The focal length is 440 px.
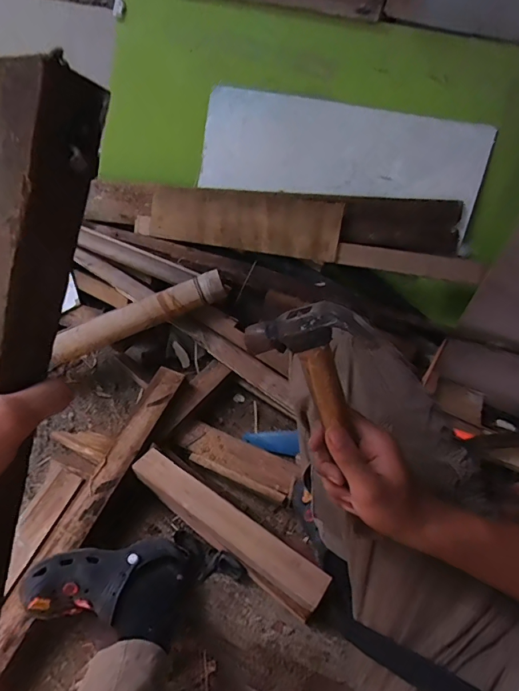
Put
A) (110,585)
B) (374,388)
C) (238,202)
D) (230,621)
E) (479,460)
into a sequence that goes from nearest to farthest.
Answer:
(374,388), (110,585), (230,621), (479,460), (238,202)

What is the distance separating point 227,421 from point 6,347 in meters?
0.751

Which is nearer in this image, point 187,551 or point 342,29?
point 187,551

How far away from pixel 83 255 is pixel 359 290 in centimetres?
63.1

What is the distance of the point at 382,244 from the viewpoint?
36.64 inches

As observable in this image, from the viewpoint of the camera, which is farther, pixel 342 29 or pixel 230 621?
pixel 342 29

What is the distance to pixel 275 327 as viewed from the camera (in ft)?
1.078

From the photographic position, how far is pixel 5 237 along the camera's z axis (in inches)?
8.90

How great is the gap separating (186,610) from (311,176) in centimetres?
92.8

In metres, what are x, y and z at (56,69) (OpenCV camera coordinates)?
(-0.096, -0.130, 0.207)

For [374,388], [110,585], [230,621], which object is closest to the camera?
[374,388]

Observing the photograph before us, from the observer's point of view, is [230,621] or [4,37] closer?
[230,621]

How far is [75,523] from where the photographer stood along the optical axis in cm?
75.6

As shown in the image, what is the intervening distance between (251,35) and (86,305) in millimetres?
722

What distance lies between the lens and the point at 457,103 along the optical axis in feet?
2.947

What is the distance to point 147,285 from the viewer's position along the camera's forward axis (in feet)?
3.367

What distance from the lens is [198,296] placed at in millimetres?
906

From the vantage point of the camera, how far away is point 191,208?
98.5 centimetres

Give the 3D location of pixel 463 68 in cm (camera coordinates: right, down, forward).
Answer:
(37.3, -50.8, 80.3)

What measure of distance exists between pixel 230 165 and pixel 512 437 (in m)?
0.855

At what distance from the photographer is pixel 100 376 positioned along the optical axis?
1.037 meters

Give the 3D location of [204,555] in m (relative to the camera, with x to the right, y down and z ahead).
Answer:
(-0.103, 0.395, 0.825)

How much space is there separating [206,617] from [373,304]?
69.2 centimetres
